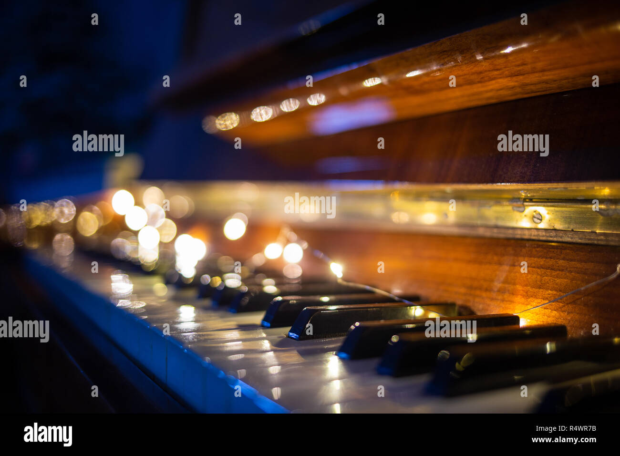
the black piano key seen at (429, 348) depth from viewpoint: 24.8 centimetres.
